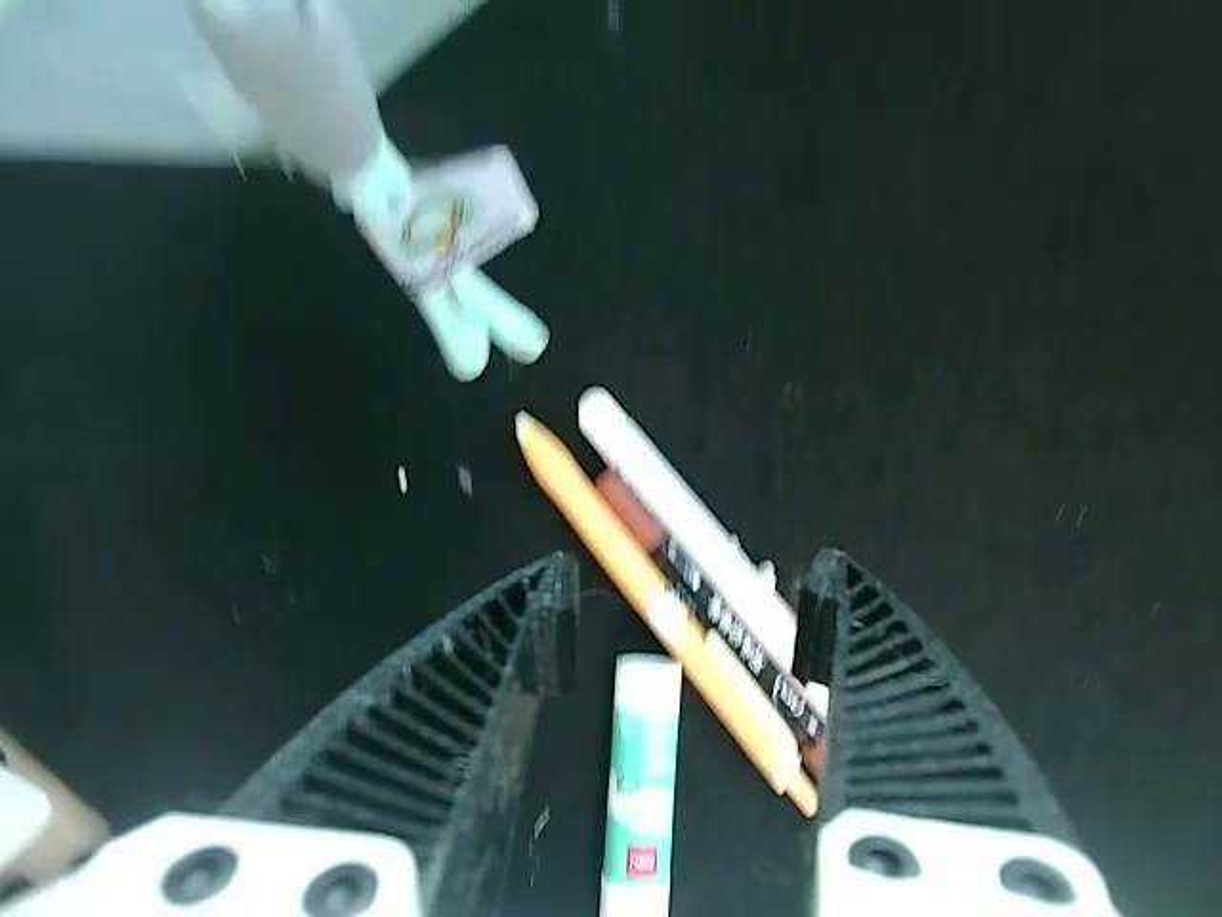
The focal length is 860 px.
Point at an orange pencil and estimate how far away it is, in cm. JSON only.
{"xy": [640, 583], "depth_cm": 28.1}
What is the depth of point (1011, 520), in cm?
28.5
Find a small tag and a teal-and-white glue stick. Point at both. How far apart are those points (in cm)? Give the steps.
Small tag: at (461, 218), depth ≈ 30.9 cm
Teal-and-white glue stick: at (644, 774), depth ≈ 26.8 cm
Difference in the image plane ≈ 19.3 cm
Depth difference = 30.9 - 26.8 = 4.1 cm
Straight-line distance = √(difference in the image plane² + depth difference²) = √(19.3² + 4.1²) = 19.7 cm
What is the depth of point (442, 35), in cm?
32.2
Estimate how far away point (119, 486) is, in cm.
29.8
